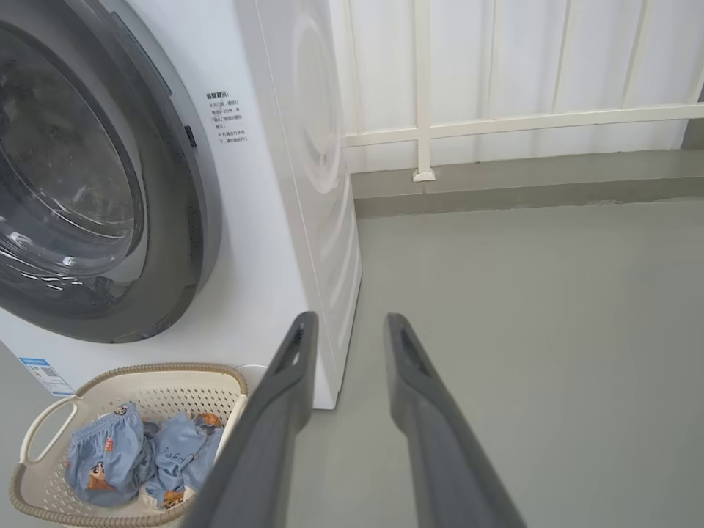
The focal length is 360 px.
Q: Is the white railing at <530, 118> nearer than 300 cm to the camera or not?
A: yes
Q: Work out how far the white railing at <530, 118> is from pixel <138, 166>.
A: 108.6 cm
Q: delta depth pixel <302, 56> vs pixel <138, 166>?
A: 9.1 cm
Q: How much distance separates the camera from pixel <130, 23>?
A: 29.4 cm
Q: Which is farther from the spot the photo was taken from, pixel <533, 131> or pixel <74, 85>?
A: pixel <533, 131>
